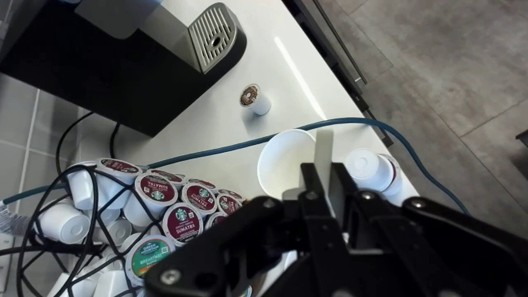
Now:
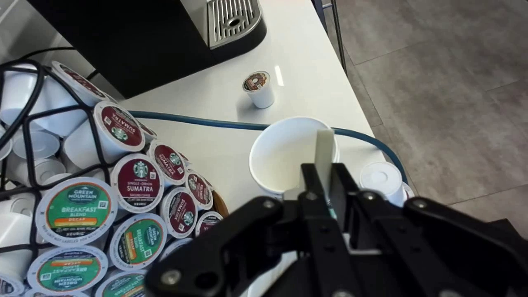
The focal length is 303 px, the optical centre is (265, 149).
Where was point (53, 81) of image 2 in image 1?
[101, 175]
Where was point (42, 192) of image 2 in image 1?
[124, 256]
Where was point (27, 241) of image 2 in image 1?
[127, 288]
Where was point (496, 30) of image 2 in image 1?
out of view
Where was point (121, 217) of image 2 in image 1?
hidden
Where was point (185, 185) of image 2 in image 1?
[218, 209]
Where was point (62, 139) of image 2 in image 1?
[121, 210]
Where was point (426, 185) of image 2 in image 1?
[452, 114]
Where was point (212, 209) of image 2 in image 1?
hidden
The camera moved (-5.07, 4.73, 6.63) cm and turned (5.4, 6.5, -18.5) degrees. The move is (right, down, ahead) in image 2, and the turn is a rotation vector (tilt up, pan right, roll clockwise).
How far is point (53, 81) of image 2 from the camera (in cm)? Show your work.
Match in image 1: (101, 175)
Lens distortion: small
Without the rotation = (101, 175) rotated by (-5.4, -6.5, 18.5) degrees = (49, 143)
Parallax in y = 143 - 81 = 62 px
Pixels from centre = 143 - 149 = -6 px
Depth = (focal length * move down - pixels from centre * move ahead) / parallax = (303 * 4.73 - (-6) * 6.63) / 62 = (1433.19 - (-39.78)) / 62 = 1472.97 / 62 = 23.8 cm
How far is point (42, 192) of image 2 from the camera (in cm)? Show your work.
Match in image 1: (124, 256)
Lens distortion: small
Without the rotation = (124, 256) rotated by (-5.4, -6.5, 18.5) degrees = (39, 235)
Parallax in y = 235 - 192 = 43 px
Pixels from centre = 235 - 149 = 86 px
Depth = (focal length * move down - pixels from centre * move ahead) / parallax = (303 * 4.73 - 86 * 6.63) / 43 = (1433.19 - 570.18) / 43 = 863.01 / 43 = 20.1 cm
